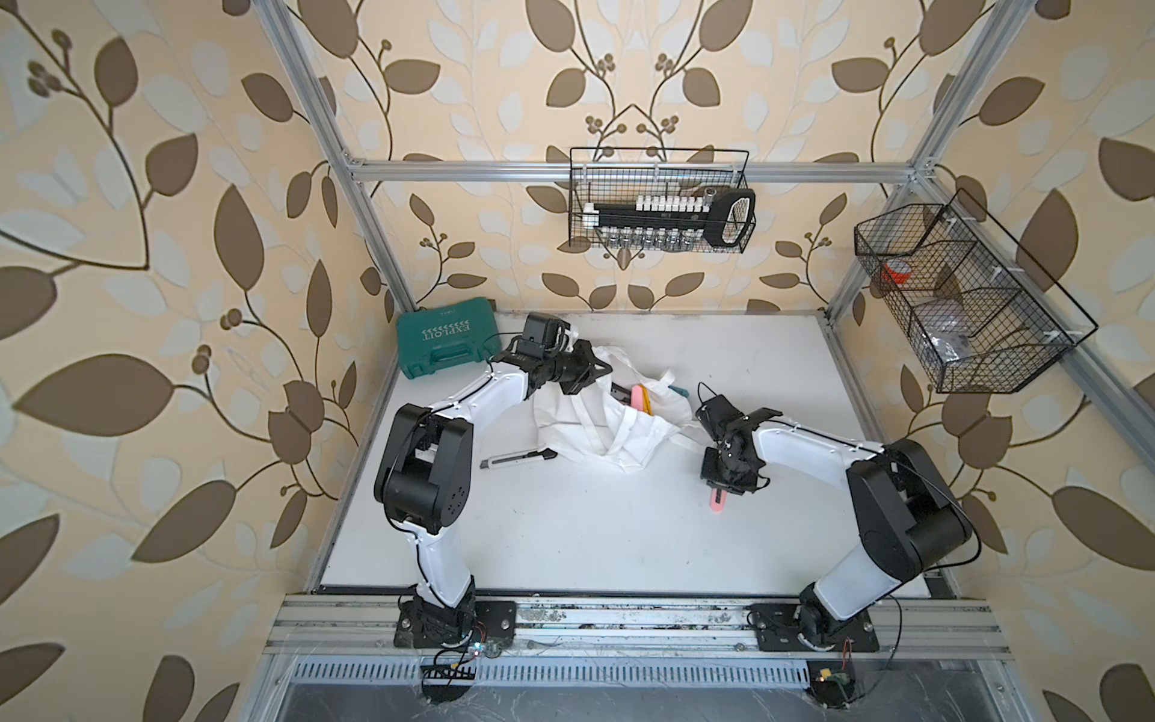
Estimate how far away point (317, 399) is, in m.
0.880
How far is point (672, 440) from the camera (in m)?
0.973
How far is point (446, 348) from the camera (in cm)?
109.5
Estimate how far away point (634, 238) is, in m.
0.891
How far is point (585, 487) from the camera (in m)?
0.918
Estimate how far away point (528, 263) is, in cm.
114.1
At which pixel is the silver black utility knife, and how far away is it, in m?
(524, 455), 0.955 m
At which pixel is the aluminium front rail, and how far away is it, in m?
(914, 629), 0.763 m
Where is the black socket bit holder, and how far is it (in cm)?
(645, 223), 87.0 cm
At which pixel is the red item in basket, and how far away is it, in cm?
(897, 270), 88.7 cm
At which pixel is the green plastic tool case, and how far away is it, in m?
(464, 332), 1.122 m
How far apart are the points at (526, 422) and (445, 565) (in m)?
0.441
